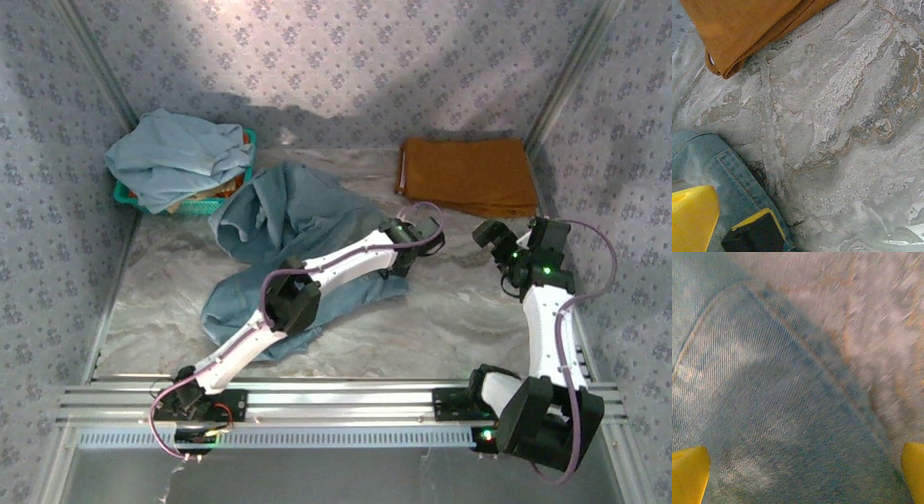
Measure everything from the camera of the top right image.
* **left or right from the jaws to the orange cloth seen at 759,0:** Left.
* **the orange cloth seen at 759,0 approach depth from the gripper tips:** 268 mm.
